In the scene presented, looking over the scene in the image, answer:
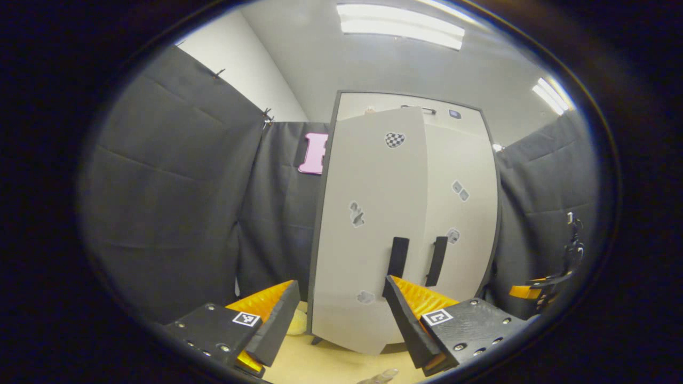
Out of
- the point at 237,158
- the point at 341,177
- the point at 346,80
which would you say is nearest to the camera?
the point at 341,177

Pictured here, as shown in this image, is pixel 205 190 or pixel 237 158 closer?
pixel 205 190

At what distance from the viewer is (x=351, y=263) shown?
15.64 inches

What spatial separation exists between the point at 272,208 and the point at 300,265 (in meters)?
0.442

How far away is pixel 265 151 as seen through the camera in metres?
1.141

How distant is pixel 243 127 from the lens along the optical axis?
979 mm

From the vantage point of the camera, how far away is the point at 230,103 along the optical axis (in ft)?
2.641

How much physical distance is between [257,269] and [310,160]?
91.8 cm

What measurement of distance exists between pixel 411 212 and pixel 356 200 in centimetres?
14.1

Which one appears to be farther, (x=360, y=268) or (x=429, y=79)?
(x=429, y=79)

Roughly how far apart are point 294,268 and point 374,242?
31.17 inches

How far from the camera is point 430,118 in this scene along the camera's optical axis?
1.535 ft

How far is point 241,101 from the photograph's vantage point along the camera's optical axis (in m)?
0.904

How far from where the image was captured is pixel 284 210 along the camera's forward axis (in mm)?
1030

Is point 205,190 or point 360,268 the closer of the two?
point 360,268

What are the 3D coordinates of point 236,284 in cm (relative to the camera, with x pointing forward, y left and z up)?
(84.3, 71.2, -67.8)

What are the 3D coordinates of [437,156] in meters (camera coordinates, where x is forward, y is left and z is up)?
(0.425, -0.277, 0.130)

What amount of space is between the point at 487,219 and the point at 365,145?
1.539ft

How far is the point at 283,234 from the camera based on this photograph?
3.242 feet

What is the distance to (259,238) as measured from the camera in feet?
3.169

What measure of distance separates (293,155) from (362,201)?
903 millimetres

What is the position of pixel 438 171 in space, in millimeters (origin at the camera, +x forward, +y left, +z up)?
(419, -270, 77)

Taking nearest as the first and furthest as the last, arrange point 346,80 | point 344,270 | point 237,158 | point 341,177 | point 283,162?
point 344,270 → point 341,177 → point 237,158 → point 283,162 → point 346,80
